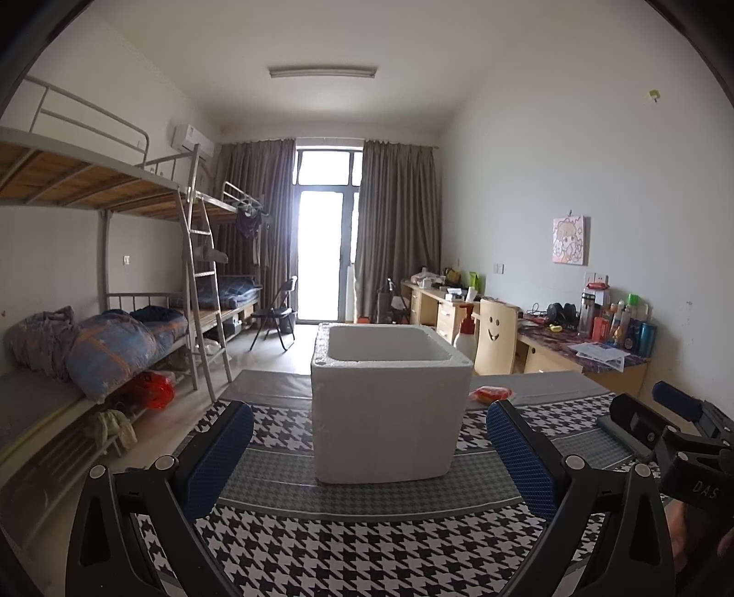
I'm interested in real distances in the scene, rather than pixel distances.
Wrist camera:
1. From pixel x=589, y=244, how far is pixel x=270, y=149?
About 3.96 m, straight-line.
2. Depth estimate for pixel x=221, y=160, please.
The camera is 3.29 m from pixel x=221, y=160.
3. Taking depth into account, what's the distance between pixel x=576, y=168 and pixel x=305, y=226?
It's about 3.41 m.
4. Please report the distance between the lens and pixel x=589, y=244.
Close to 1.20 m.
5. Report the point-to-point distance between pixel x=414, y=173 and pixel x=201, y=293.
Around 3.21 m.
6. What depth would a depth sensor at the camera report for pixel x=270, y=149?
Looks like 3.34 m.
